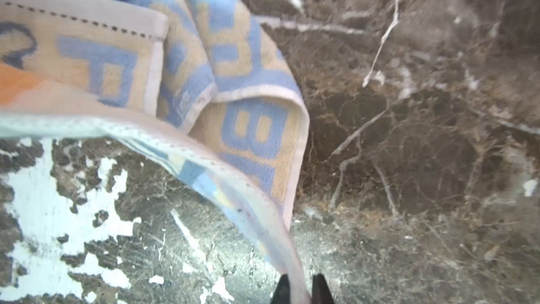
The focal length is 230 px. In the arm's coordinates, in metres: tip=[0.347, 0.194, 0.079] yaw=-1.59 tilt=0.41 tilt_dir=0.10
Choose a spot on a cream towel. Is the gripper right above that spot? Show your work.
Cream towel: pixel (116, 66)
Going straight down, the gripper lands at: (299, 287)
Error right in the picture ≈ -0.102 m
Error up in the picture ≈ 0.095 m
Picture right, in the arm's axes = (cos(yaw), sin(yaw)) = (cos(-1.59), sin(-1.59)) = (-0.019, -1.000)
Picture up, in the arm's axes = (-sin(yaw), cos(yaw)) = (1.000, -0.019)
Move = error right * picture right + error up * picture up = -0.102 * (-0.019, -1.000) + 0.095 * (1.000, -0.019) = (0.097, 0.100) m
Target = tip + move = (0.347, 0.194) + (0.097, 0.100) = (0.444, 0.294) m
Length of the move = sqrt(0.097^2 + 0.100^2) = 0.139 m
Lined up (within 0.02 m)? 0.139 >= 0.02, so no
